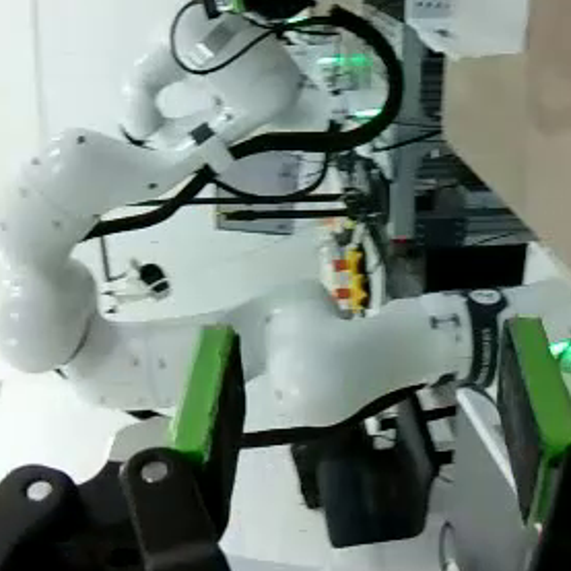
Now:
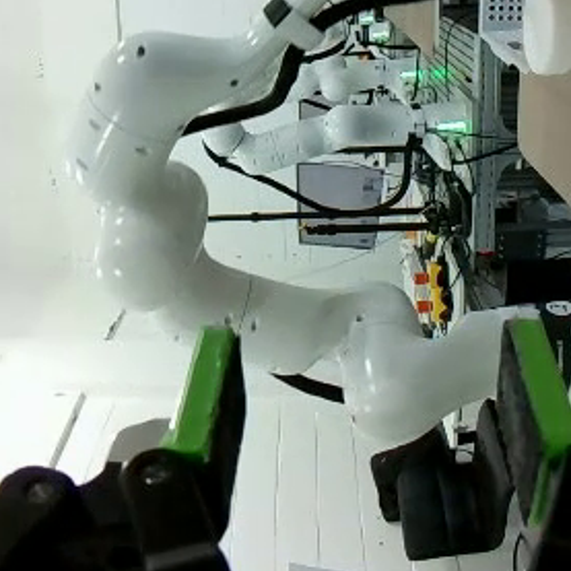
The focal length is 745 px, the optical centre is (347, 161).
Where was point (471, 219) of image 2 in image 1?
[389, 206]
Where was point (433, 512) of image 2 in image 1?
[355, 499]
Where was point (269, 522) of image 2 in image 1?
hidden
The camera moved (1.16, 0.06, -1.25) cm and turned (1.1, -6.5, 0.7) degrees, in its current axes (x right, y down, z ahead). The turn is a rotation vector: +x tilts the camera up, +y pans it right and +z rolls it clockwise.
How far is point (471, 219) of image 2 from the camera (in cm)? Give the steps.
In image 1: (389, 206)
Lens distortion: small
Corrected for the turn = (389, 206) rotated by (-1.1, 6.5, -0.7) degrees = (475, 220)
Shift in x = 475 - 471 = 4 px, too small to triangulate
Depth by eye ≈ 201.0 cm
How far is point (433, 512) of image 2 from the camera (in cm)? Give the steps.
In image 1: (355, 499)
Lens distortion: too large to triangulate
Depth by eye ≈ 247.9 cm
